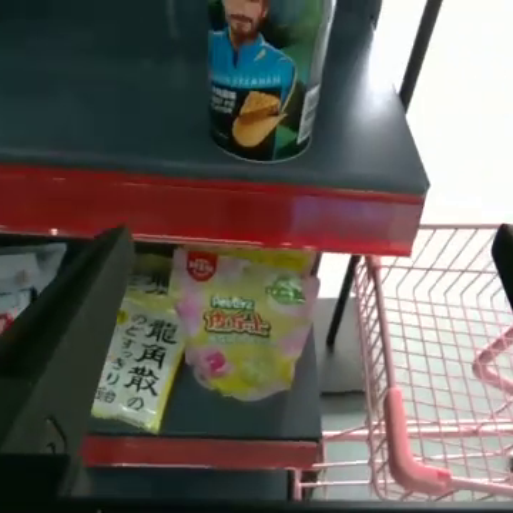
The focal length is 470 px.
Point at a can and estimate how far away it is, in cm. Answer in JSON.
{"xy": [268, 36], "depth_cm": 22.9}
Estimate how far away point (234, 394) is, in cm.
61.4
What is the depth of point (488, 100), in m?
2.42
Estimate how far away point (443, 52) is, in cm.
266.3
